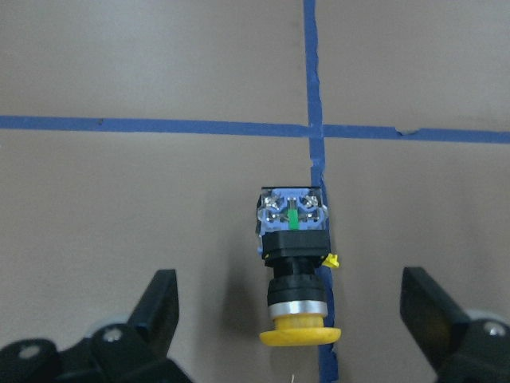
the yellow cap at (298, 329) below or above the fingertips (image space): Below.
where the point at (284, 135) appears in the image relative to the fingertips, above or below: Above.
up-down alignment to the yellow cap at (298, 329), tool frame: Down by 27 mm.
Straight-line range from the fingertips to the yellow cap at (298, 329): 28 mm.
